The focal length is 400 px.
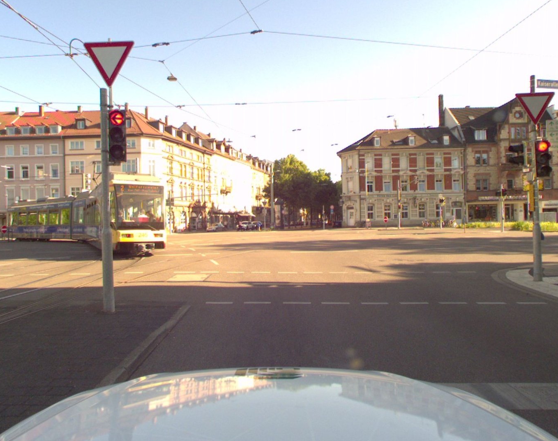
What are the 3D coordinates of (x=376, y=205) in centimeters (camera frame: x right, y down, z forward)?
(1390, -216, 5804)

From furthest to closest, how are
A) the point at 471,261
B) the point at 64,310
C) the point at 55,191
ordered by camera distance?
the point at 55,191
the point at 471,261
the point at 64,310

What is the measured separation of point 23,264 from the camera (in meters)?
13.4

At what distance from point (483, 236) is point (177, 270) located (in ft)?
68.8

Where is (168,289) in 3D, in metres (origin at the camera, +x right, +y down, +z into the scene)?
(-2.27, 1.39, 8.03)

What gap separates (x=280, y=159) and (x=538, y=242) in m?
53.4

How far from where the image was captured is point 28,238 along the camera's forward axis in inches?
1259

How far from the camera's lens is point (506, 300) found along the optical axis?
7.28 m

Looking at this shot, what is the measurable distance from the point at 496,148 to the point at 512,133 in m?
2.83

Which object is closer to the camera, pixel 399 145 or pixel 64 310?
pixel 64 310

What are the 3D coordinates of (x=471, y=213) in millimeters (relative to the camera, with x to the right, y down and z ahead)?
(27723, -966, 59059)

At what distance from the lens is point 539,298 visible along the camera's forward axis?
755 centimetres

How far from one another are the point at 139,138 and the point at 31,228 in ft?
94.8

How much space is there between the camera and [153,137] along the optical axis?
58.0 meters

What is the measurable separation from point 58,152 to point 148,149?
43.0ft

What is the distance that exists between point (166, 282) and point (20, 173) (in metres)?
60.1

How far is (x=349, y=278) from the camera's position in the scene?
9.85 metres

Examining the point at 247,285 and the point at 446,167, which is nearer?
the point at 247,285

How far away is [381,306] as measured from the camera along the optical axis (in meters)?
6.85

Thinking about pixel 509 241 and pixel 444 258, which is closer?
pixel 444 258

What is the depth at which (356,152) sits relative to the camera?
58.0 meters

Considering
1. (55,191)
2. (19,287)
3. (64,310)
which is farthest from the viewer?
(55,191)

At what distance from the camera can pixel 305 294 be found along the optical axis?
7.80m
